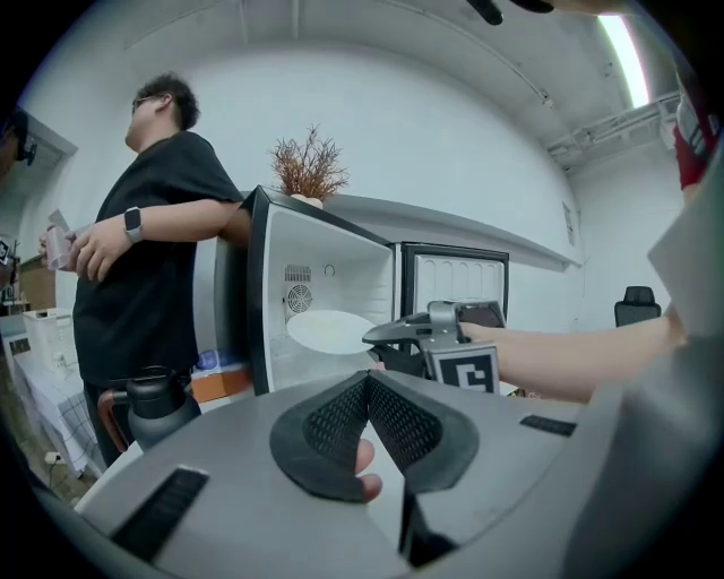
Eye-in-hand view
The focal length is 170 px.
Input: i need the depth for the dried plant
Roughly is fine.
Output: The camera is 36 centimetres from the dried plant.
Input: how much further is point [345, 299] than point [410, 366] from the cam
Roughly is fine.
Output: Estimated 42 centimetres.
